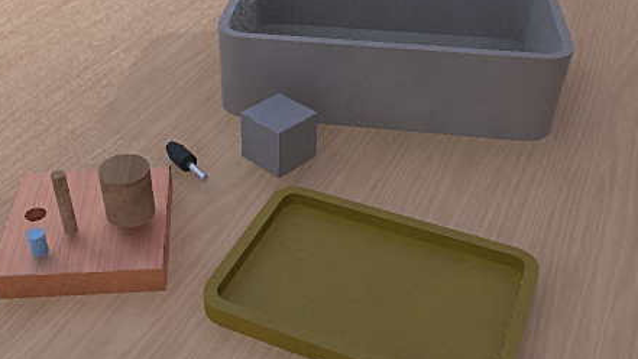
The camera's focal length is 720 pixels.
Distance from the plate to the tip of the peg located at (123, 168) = 1 inch
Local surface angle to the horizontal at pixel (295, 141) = 90 deg
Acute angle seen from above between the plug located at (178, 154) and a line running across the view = 52 deg
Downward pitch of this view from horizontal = 37 deg
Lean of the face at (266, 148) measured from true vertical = 0 deg
